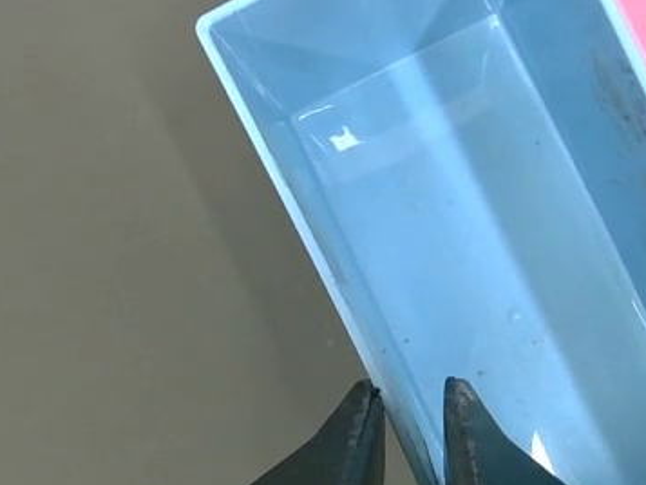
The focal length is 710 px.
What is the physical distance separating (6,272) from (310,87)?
102mm

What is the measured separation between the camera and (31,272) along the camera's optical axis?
0.21 m

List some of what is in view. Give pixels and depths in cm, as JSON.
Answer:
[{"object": "end light blue bin", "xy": [507, 232], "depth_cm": 19.7}]

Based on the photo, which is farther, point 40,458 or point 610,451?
point 40,458

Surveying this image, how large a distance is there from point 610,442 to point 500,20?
12.2 cm

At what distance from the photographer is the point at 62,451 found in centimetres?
20.7

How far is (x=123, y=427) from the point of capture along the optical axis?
20.6cm

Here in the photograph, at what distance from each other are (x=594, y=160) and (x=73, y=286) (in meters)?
0.15

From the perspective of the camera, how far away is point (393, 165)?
20.3 centimetres

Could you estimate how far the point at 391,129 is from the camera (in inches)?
8.02

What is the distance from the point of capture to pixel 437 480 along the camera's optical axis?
13.4 centimetres

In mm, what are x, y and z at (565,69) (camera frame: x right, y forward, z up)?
(60, 172, 43)

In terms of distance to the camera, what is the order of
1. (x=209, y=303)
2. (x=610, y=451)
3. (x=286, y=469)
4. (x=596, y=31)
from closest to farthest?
(x=286, y=469) < (x=596, y=31) < (x=610, y=451) < (x=209, y=303)

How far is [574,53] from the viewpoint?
162 millimetres

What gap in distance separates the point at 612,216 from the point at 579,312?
0.03 m

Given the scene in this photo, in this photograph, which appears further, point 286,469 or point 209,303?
point 209,303

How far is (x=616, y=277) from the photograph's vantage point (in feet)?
0.62

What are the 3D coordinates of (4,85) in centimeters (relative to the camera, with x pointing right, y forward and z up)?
(-9.1, 22.0, 4.4)
